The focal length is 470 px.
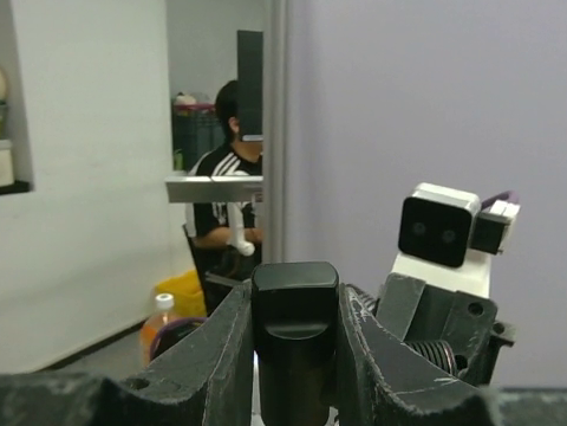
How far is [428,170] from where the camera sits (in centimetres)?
62.3

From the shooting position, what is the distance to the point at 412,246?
0.938 feet

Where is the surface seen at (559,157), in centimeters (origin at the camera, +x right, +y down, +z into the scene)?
(32.6, -6.5, 53.7)

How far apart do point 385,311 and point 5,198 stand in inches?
94.23

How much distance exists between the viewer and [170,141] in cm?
302.2

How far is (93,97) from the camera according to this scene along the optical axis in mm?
2544

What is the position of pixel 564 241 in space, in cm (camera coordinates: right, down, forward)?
(34.1, 3.5, 54.7)

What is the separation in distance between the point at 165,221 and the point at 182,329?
2.644m

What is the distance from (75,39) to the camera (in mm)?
2429

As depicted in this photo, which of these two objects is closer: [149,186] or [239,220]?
[239,220]

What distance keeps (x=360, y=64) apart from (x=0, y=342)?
232.4 centimetres

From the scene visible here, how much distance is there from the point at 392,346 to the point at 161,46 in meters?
3.077

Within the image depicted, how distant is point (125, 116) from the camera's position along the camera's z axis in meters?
2.727

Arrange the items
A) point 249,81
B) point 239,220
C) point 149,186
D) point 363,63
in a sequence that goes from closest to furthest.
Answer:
point 363,63
point 249,81
point 239,220
point 149,186

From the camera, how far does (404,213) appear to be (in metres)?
0.281

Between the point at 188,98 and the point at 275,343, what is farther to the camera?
the point at 188,98

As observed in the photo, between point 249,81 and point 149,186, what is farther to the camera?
point 149,186

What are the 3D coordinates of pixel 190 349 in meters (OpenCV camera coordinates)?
(-0.018, 0.027, 0.092)

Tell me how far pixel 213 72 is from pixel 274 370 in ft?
11.375

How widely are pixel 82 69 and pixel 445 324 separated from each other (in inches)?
103.70

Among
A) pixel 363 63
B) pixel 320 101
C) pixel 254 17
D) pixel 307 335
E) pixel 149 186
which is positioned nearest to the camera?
pixel 307 335

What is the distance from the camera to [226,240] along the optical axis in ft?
5.707

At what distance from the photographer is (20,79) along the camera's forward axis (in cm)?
223.0
